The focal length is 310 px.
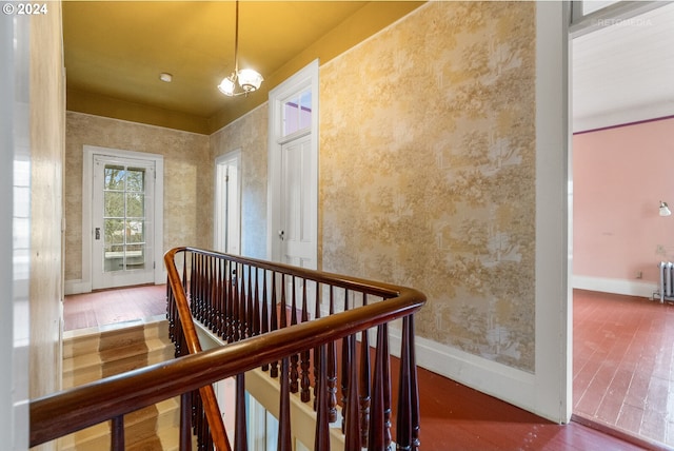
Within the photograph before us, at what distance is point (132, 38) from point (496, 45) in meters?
3.69

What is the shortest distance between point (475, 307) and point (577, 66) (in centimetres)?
348

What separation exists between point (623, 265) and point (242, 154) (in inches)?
251

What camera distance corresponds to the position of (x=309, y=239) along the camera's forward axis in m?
3.65

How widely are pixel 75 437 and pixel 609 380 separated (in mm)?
4155

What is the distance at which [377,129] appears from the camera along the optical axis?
8.98ft

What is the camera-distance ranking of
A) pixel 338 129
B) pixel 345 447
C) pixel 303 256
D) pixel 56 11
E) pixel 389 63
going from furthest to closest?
pixel 303 256
pixel 338 129
pixel 389 63
pixel 56 11
pixel 345 447

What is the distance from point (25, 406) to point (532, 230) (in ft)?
6.96

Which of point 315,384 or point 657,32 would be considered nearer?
point 315,384

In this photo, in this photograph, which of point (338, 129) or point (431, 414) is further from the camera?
point (338, 129)

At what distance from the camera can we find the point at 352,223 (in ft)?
9.75

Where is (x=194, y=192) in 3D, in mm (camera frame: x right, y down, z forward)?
(-2689, -625, 5832)

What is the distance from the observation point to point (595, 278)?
5.32 metres

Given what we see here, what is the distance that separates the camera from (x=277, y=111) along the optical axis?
404 centimetres

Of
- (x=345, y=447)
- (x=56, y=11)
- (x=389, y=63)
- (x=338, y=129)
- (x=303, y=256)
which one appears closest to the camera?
(x=345, y=447)

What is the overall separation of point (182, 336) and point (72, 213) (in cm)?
352

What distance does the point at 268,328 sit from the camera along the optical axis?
7.07 ft

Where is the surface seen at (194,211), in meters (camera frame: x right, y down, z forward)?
(-2.69, -0.27, 5.83)

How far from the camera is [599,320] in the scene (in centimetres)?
362

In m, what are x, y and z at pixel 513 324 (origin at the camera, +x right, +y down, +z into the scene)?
(1.08, 0.60, 1.90)

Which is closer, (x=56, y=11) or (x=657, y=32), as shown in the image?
(x=56, y=11)

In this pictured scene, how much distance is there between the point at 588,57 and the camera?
11.3 feet

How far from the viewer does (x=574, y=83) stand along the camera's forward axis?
4.18 metres
